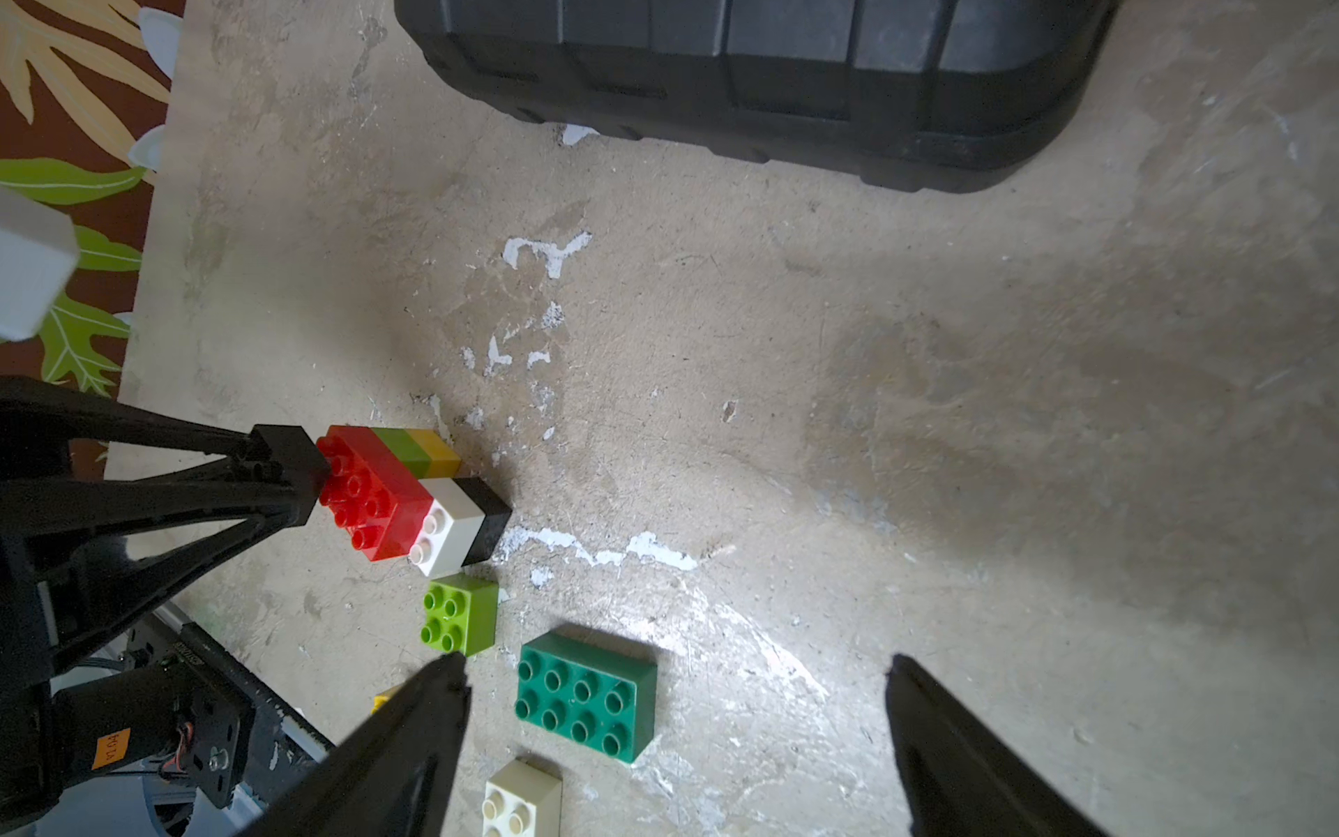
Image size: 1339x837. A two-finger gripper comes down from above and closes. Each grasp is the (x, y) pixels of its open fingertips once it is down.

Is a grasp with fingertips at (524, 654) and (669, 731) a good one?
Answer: Yes

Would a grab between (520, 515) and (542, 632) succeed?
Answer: No

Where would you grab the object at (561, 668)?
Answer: [[556, 589], [579, 768]]

